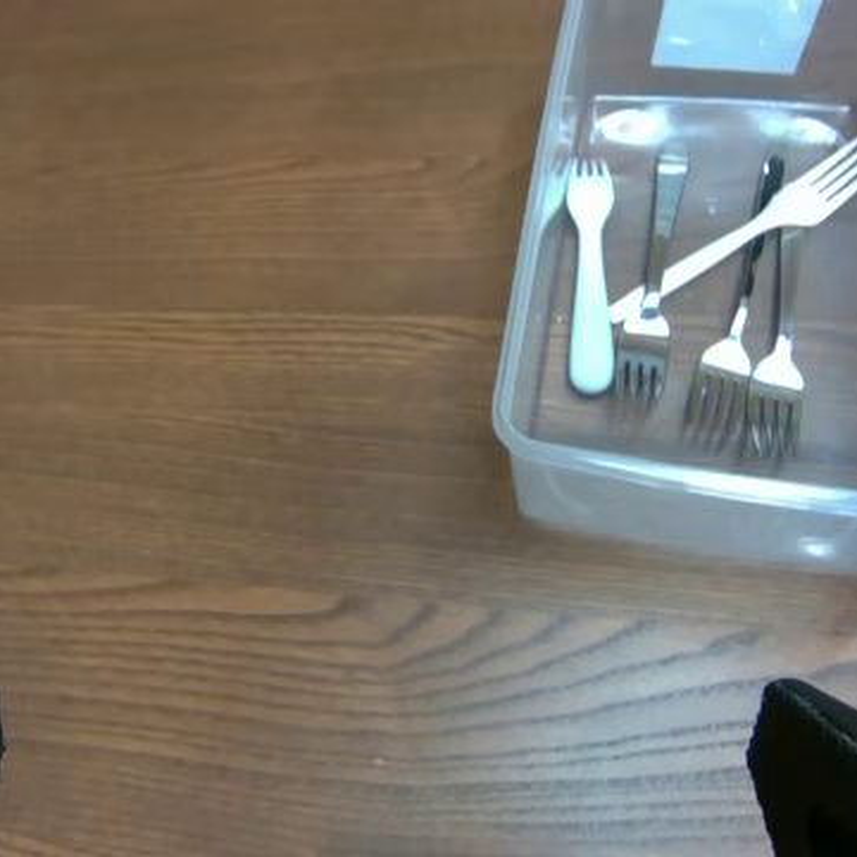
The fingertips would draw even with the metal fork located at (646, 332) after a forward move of 31.7 centimeters.
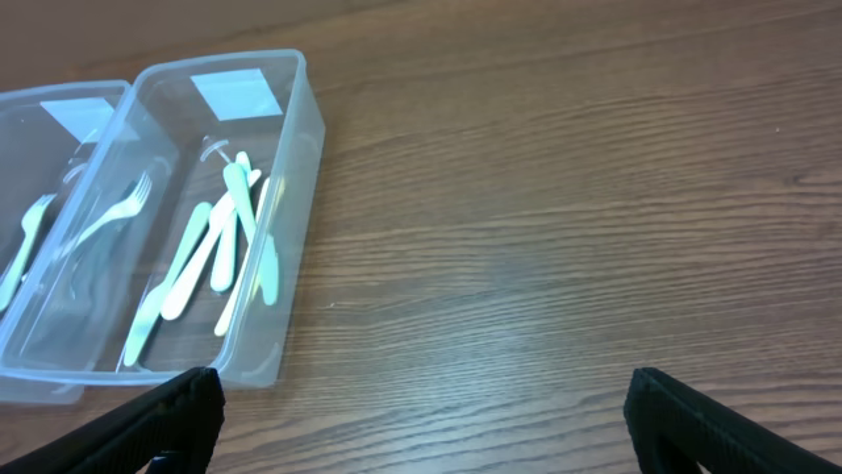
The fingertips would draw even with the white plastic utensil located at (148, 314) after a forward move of 26.5 centimeters.
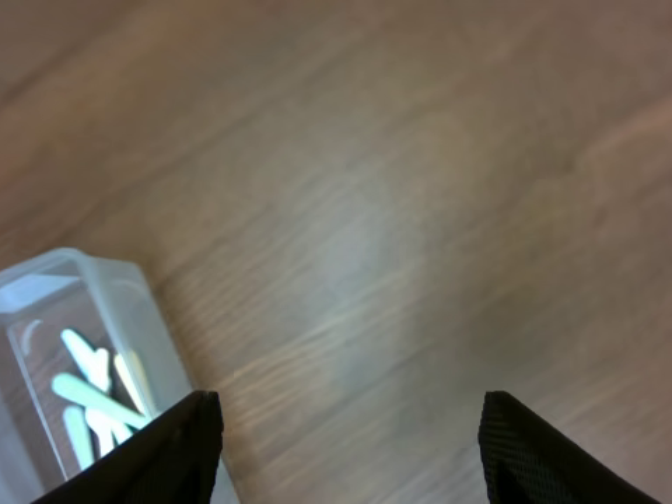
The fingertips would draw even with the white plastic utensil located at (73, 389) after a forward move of 27.1 centimeters.
